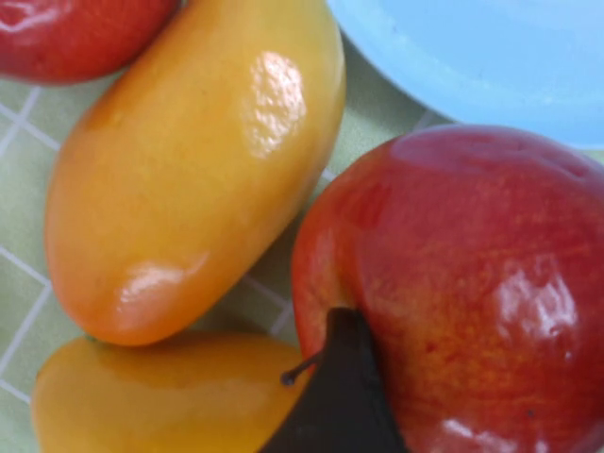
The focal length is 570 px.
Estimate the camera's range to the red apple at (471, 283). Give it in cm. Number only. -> 10.1
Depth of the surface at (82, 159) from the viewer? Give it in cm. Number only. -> 16.1
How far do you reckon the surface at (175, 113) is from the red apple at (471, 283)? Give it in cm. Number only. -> 9.0
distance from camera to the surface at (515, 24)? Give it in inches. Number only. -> 7.0
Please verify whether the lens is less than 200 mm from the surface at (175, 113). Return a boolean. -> true
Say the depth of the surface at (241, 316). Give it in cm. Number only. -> 21.8
